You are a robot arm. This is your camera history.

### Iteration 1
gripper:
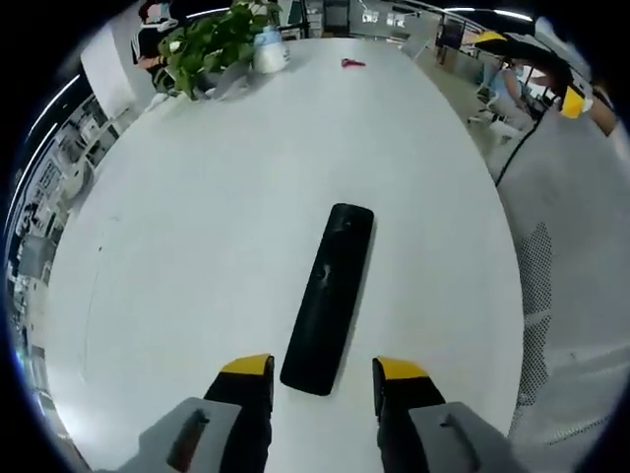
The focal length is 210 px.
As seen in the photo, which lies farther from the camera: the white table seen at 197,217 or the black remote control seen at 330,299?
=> The white table.
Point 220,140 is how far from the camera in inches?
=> Approx. 10.2 inches.
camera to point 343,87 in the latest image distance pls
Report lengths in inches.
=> Approx. 12.7 inches.

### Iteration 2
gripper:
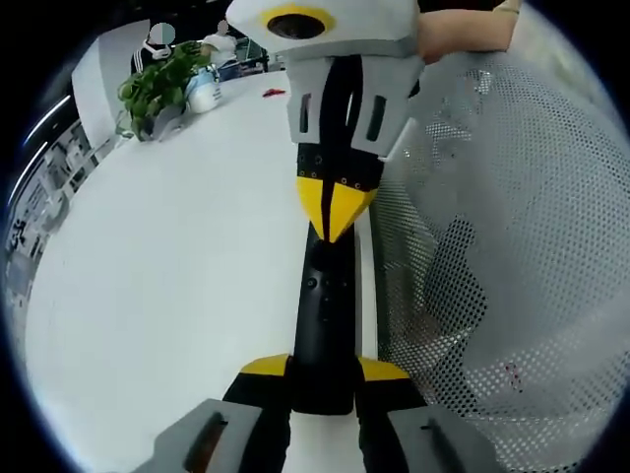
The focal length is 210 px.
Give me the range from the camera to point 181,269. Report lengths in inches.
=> Approx. 6.5 inches.
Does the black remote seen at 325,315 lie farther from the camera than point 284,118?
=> No.
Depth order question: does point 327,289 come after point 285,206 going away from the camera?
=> No.

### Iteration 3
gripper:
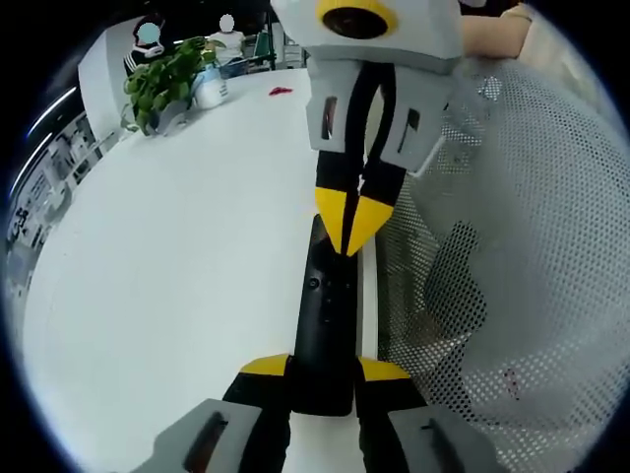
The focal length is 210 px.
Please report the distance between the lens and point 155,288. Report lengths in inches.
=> Approx. 5.8 inches.

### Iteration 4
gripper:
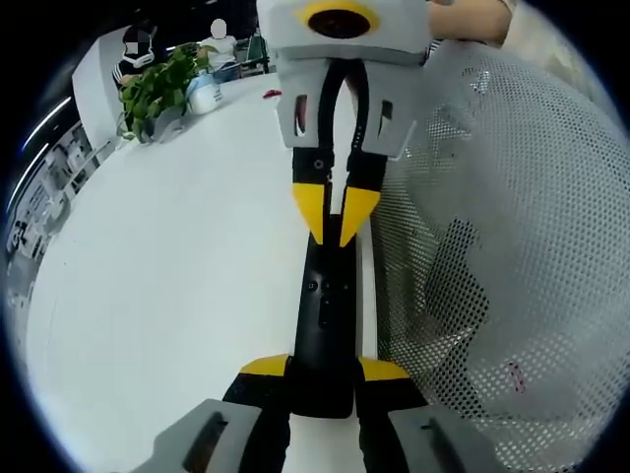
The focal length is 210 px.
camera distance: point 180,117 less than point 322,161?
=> No.
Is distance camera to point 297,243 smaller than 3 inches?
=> No.
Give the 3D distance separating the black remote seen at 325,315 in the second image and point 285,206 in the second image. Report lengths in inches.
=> Approx. 4.9 inches.
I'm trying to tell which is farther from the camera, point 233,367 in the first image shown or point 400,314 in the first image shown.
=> Point 400,314 in the first image shown.
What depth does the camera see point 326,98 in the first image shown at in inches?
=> Approx. 11.8 inches.
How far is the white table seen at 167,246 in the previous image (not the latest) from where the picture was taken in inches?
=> Approx. 6.9 inches.
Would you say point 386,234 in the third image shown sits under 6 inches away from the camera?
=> No.
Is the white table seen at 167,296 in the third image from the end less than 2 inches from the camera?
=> No.
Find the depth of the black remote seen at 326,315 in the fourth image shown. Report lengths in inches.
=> Approx. 5.2 inches.
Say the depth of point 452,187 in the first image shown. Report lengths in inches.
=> Approx. 8.1 inches.
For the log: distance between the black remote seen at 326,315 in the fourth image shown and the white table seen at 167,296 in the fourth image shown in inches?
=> Approx. 5.8 inches.
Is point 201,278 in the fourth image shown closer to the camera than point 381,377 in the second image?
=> No.
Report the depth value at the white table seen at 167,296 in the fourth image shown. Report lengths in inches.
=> Approx. 5.9 inches.
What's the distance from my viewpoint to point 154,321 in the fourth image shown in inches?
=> Approx. 5.3 inches.
